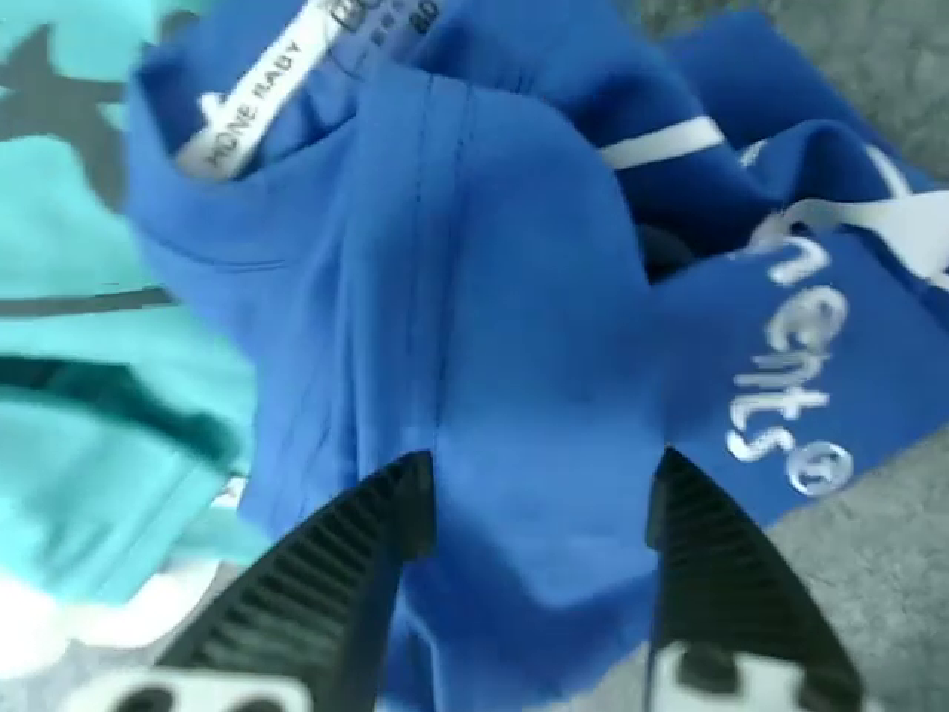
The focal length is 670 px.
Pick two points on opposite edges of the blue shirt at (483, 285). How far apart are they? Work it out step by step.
True size ~ 14.8 cm
Opposite edges: (256, 454), (796, 54)
Size in pixels = sqrt((796 - 256)**2 + (454 - 54)**2) = 672 px
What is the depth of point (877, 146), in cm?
13.3
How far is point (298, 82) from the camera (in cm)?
12.5
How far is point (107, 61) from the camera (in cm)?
14.6
